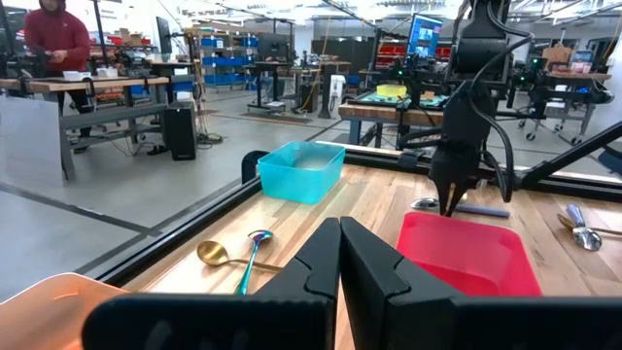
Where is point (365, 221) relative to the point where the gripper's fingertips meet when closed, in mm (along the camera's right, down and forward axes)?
(76, 51, 409)

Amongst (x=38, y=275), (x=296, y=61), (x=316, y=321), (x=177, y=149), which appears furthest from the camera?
(x=296, y=61)

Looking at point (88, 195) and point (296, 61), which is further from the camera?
point (296, 61)

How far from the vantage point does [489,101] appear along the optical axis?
0.393 m

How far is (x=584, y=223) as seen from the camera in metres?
0.510

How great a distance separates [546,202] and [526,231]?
16.2cm

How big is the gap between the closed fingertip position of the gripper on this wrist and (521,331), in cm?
7.5

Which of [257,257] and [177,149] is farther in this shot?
[177,149]

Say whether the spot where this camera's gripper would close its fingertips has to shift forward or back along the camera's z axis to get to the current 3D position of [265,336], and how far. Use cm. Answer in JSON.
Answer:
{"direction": "back", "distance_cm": 7.4}

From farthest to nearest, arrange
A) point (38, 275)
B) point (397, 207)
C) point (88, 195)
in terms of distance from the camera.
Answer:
point (88, 195), point (38, 275), point (397, 207)

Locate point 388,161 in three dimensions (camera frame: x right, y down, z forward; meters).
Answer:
(0.183, -0.040, 0.767)

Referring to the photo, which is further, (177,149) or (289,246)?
(177,149)

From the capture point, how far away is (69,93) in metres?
2.963

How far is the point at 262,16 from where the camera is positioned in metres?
4.842

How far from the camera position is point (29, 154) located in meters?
2.856

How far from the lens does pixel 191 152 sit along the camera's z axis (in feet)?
12.222

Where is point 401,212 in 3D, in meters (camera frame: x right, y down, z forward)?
(0.154, 0.059, 0.549)

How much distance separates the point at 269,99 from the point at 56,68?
11.339ft

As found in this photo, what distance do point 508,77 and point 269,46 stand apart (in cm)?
510.5

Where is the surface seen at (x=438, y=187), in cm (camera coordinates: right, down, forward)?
(20.3, 1.4, 50.9)

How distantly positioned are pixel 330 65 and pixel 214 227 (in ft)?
15.414

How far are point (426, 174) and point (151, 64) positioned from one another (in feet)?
12.629

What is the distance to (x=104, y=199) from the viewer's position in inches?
102.30

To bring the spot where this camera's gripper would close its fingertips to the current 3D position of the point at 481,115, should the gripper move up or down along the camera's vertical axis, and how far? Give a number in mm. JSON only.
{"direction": "up", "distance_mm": 97}

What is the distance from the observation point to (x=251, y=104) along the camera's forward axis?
19.305 feet

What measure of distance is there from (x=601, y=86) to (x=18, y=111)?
585.8 cm

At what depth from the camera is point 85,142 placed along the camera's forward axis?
3423 millimetres
